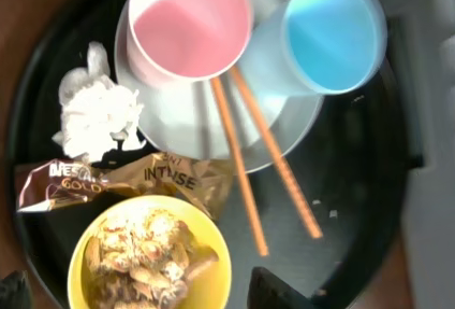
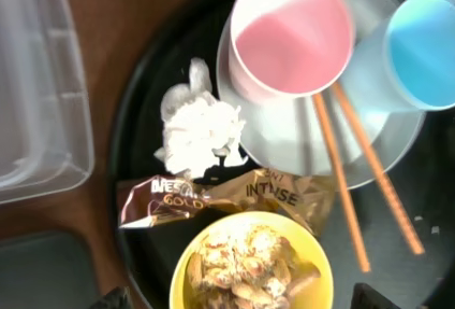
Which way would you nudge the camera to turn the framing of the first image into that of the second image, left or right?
Left.
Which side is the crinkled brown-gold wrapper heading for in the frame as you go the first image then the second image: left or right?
Right.
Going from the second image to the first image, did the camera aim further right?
Yes.
